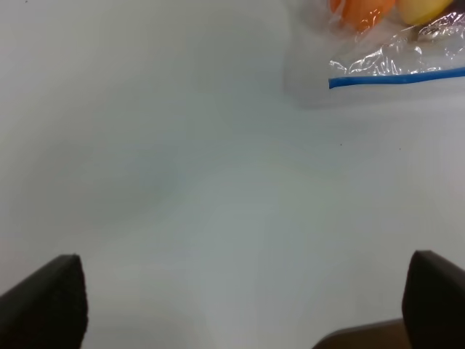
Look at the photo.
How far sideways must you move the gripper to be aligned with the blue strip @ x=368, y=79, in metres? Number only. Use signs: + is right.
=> 0.136
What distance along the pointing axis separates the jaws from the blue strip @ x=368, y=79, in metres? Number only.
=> 0.360
